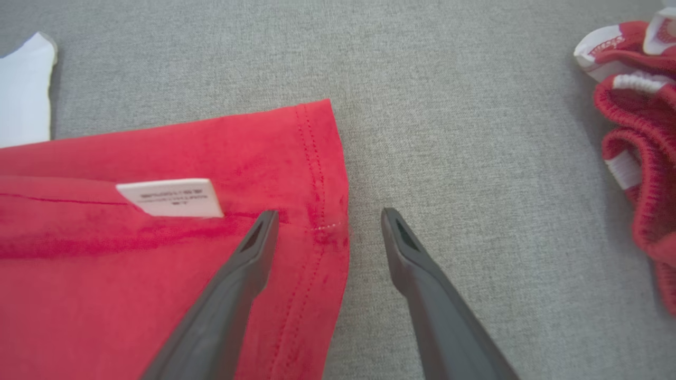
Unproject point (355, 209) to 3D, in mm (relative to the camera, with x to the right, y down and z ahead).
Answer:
(8, 0, 120)

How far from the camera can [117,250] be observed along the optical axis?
0.117 meters

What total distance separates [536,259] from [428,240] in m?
0.050

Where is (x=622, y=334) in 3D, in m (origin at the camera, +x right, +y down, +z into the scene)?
(0.127, 0.057, 0.108)

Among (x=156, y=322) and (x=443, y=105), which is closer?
(x=156, y=322)

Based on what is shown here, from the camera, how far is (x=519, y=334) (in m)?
0.109

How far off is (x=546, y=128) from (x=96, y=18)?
282 mm

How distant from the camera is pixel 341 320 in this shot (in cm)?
11.2

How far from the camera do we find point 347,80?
136 mm

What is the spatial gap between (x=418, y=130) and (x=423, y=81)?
29mm

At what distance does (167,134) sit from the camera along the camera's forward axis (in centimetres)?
12.8

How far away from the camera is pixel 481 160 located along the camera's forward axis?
0.124 m

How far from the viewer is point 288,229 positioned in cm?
11.8

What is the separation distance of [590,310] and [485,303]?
48 mm

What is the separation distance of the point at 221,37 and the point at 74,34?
4.23 inches

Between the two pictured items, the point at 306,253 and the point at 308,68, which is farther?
the point at 308,68

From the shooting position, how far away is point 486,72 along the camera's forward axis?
0.444 feet

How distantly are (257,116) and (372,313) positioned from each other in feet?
0.357

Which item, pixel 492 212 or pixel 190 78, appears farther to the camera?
pixel 190 78

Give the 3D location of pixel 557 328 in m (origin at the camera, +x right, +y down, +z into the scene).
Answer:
(0.095, 0.053, 0.109)

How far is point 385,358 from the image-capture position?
0.357 ft
